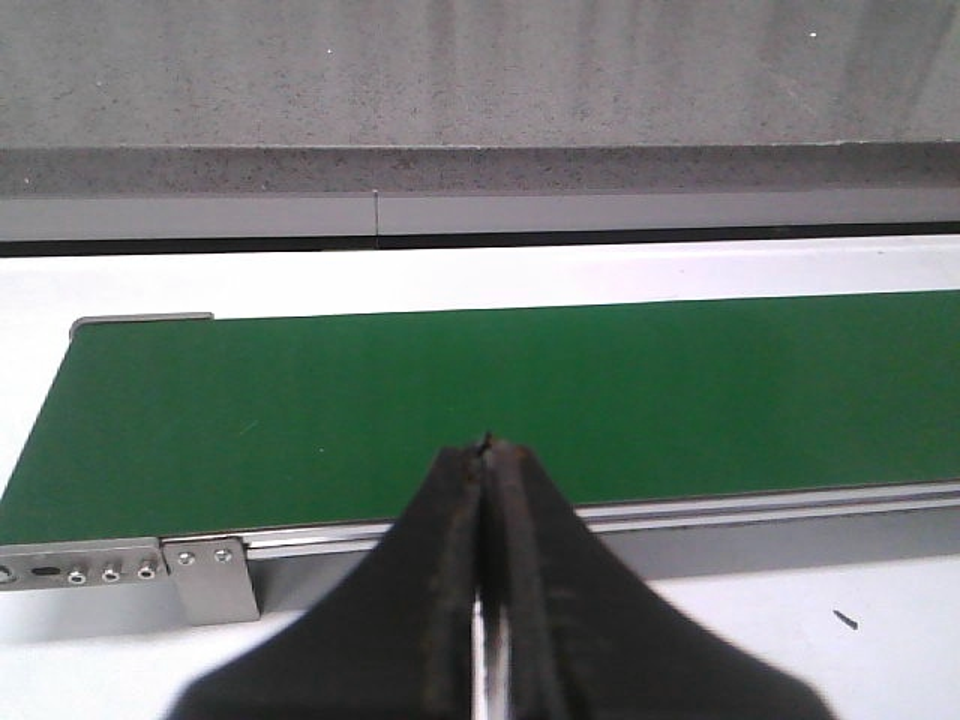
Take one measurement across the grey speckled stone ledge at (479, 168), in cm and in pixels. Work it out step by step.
Physical size ≈ 3.5 cm
Edges: (479, 149), (480, 192)
Apparent size = sqrt((480 - 479)^2 + (192 - 149)^2) = 43 px
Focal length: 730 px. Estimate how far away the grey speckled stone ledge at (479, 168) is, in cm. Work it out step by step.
Distance from the camera = focal length * physical size / apparent size = 730 * 3.5 / 43 = 59.4 cm
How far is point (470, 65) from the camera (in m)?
0.679
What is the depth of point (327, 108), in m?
0.593
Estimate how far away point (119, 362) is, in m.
0.406
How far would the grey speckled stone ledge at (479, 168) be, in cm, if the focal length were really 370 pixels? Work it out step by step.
Distance from the camera = focal length * physical size / apparent size = 370 * 3.5 / 43 = 30.1 cm
